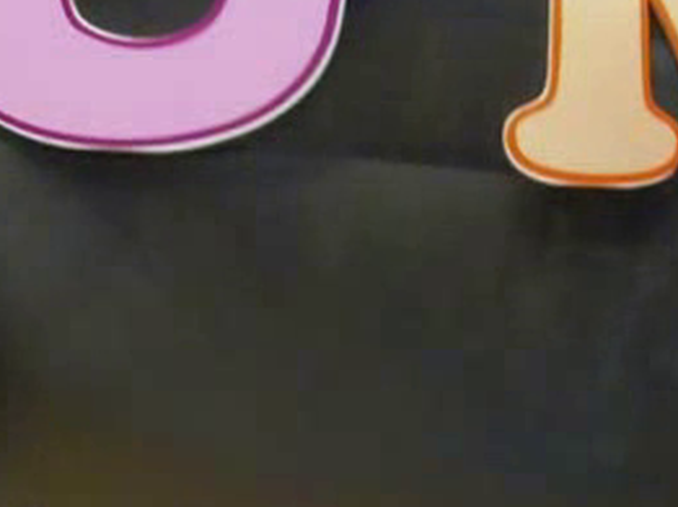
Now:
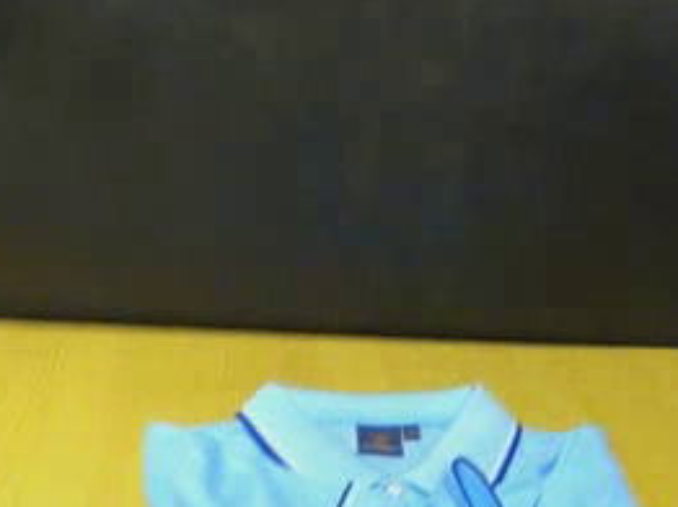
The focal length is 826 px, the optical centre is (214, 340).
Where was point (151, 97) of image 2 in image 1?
[427, 349]
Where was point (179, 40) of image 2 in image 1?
[461, 293]
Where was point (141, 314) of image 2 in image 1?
out of view
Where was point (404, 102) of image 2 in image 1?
[669, 357]
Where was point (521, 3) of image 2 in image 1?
out of view
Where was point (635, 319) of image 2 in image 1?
out of view
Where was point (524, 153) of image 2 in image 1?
out of view
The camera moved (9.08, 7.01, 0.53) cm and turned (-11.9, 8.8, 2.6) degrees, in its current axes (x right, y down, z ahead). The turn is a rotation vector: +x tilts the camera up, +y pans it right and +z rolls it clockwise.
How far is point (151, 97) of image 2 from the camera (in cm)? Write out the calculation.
Same point in image 1: (427, 349)
Lens distortion: too large to triangulate
Estimated depth ≈ 49.4 cm
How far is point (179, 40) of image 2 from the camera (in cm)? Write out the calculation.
Same point in image 1: (461, 293)
Lens distortion: too large to triangulate
Estimated depth ≈ 47.1 cm
